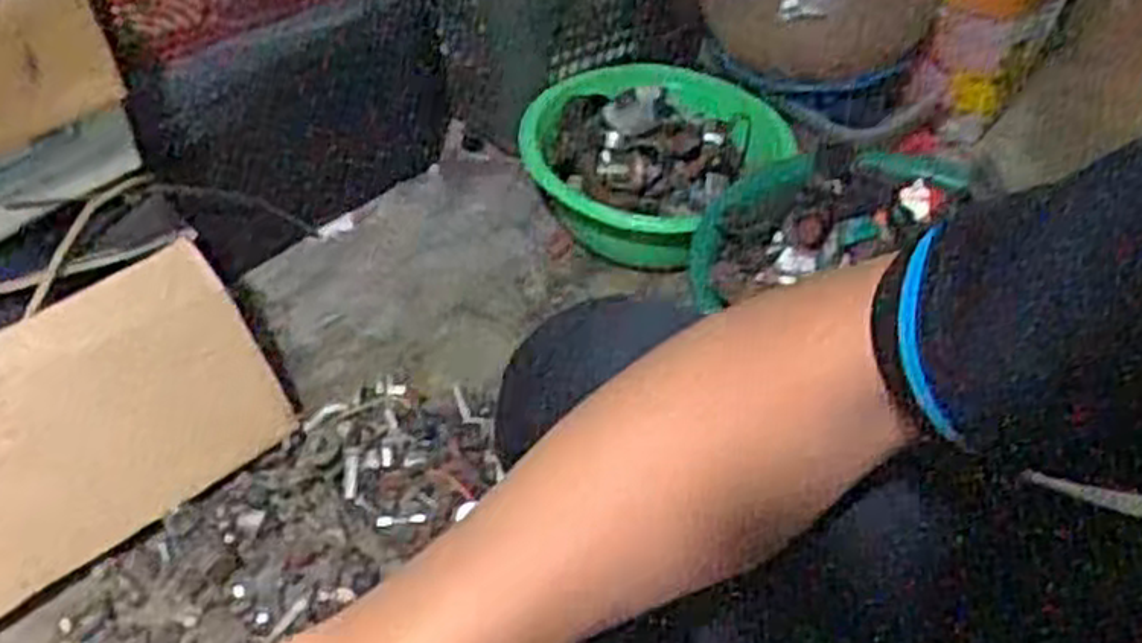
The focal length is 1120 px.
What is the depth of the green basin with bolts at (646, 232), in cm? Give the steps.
Edges: (517, 148), (798, 148)
True span: about 28.7 cm
Span in the image = 798 - 517 = 281 px
Distance from the camera = focal length * true span / span in the image = 1120 * 28.7 / 281 = 114.4 cm
